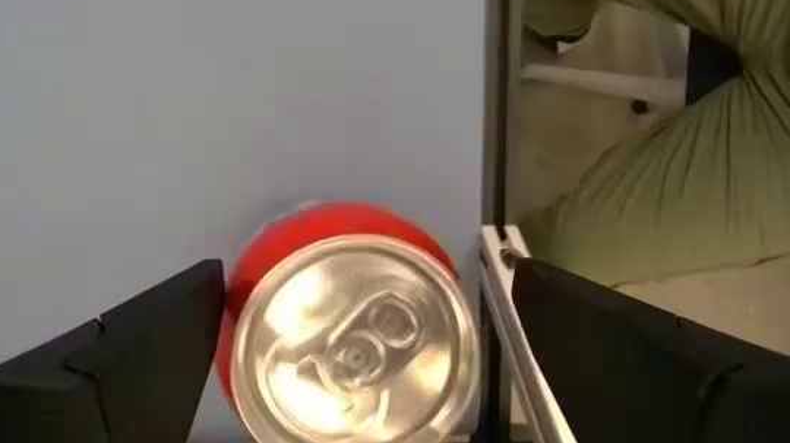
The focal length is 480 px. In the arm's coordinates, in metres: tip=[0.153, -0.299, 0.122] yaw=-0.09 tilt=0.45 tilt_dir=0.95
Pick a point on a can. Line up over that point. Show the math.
Can: at (348, 339)
Spot straight below the gripper: (370, 281)
Offset right in the picture ≈ -0.006 m
Offset up in the picture ≈ -0.012 m
Picture right, in the arm's axes = (cos(yaw), sin(yaw)) = (cos(-0.09), sin(-0.09)) = (0.996, -0.090)
Picture up, in the arm's axes = (-sin(yaw), cos(yaw)) = (0.090, 0.996)
Move = offset right * picture right + offset up * picture up = -0.006 * (0.996, -0.090) + (-0.012) * (0.090, 0.996) = (-0.007, -0.011) m
Target = tip + move = (0.153, -0.299) + (-0.007, -0.011) = (0.146, -0.310) m
Length of the move = sqrt((-0.007)^2 + (-0.011)^2) = 0.013 m
Already lined up (within 0.02 m)? 0.013 < 0.02, so yes
